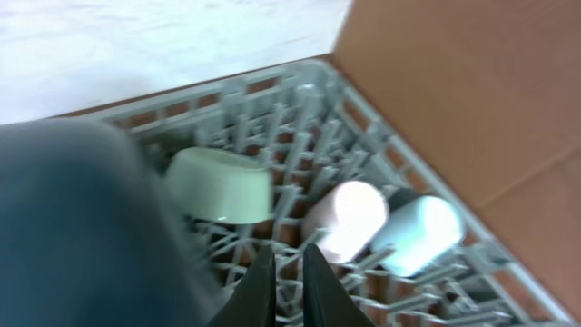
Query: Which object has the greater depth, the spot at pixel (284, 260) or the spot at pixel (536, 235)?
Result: spot at pixel (536, 235)
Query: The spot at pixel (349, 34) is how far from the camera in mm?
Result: 563
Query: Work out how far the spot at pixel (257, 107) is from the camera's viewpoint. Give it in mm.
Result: 420
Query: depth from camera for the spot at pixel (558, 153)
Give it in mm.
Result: 360
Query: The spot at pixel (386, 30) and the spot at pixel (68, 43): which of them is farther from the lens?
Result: spot at pixel (386, 30)
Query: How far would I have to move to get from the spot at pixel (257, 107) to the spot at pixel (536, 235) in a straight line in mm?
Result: 438
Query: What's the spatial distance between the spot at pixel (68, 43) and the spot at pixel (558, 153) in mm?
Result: 604
